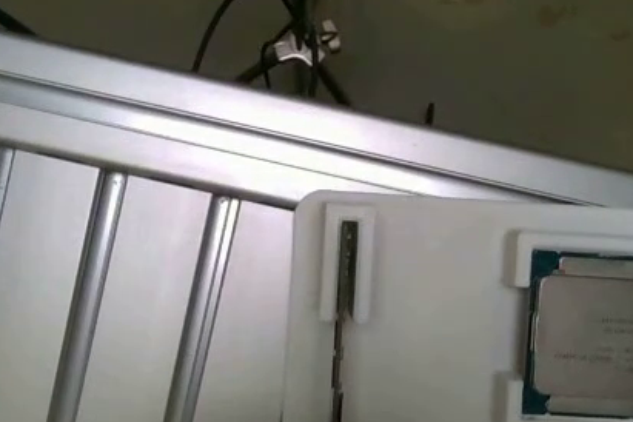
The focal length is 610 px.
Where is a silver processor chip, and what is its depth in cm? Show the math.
Position in the image: (602, 327)
Edge pixels: (597, 398), (605, 278)
Span in pixels = √((605 - 597)² + (398 - 278)²) = 120 px
True span ≈ 3.8 cm
Distance from the camera = focal length · true span / span in pixels = 610 · 3.8 / 120 = 19.3 cm
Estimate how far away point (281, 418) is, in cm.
20.7
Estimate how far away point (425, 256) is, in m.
0.201
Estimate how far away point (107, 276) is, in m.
0.207
